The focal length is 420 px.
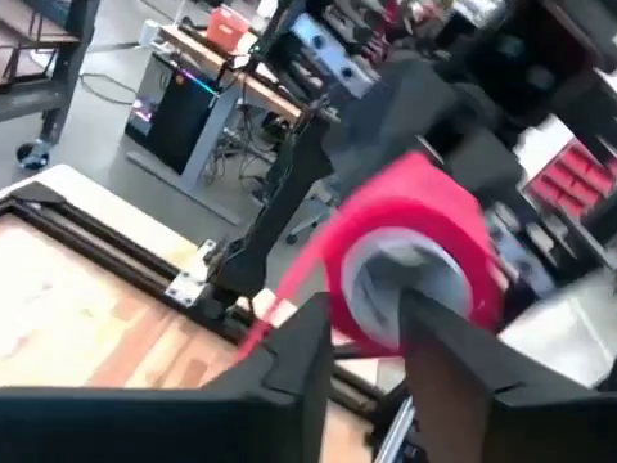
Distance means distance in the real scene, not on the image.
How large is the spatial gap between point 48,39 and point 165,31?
558 millimetres

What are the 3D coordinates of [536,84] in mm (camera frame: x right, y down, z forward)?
(102, -65, 181)

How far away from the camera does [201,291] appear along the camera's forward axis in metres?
0.739

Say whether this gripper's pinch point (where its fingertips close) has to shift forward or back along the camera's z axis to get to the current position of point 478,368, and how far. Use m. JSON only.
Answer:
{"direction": "back", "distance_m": 0.047}

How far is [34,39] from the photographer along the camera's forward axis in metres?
1.423

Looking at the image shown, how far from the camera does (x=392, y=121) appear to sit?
16.8 centimetres

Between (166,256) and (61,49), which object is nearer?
(166,256)

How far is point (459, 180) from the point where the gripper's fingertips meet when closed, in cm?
8.7

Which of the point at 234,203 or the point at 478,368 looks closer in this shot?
the point at 478,368

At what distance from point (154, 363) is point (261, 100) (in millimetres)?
1558

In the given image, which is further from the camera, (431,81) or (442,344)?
(431,81)

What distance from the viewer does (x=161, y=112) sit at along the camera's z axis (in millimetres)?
2329

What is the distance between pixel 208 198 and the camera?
2.432 meters

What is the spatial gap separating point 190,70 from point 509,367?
7.646ft

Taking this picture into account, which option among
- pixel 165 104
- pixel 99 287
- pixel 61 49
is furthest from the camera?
pixel 165 104

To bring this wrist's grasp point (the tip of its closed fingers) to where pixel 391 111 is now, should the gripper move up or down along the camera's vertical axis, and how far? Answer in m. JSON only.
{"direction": "up", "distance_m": 0.069}

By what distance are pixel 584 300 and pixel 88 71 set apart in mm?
5300

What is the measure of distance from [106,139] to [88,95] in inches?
16.88

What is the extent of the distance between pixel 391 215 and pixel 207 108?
2237 mm

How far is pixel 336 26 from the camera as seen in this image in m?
0.196

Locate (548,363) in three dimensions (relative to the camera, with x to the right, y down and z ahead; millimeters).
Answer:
(1800, 989, 3031)

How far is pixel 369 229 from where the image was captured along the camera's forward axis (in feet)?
0.334

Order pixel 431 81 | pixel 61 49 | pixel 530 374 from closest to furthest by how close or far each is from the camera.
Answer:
pixel 530 374, pixel 431 81, pixel 61 49

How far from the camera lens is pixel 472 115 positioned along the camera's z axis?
181 millimetres

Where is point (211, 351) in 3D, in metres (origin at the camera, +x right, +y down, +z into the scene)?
(-0.160, 0.200, 0.694)

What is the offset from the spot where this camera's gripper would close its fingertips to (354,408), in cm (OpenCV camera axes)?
(7.0, 30.2, 64.3)

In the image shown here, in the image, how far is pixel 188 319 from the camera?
718 mm
